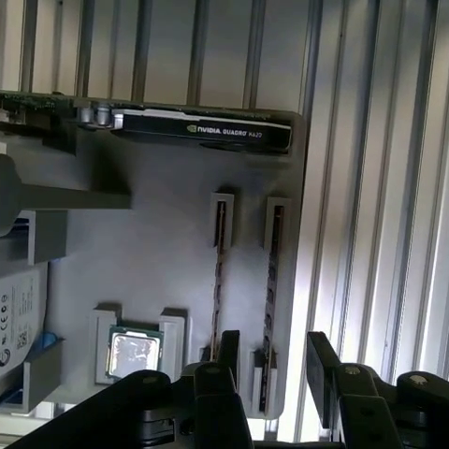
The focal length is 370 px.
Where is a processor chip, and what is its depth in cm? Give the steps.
Position in the image: (134, 348)
Edge pixels: (109, 351), (159, 356)
Size in the image = √((159 - 109)² + (356 - 351)²) = 50 px
Physical size ≈ 3.4 cm
Depth = focal length × physical size / size in the image = 370 × 3.4 / 50 = 25.2 cm
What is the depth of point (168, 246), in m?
0.254
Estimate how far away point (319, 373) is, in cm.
12.6
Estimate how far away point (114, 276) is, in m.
0.256
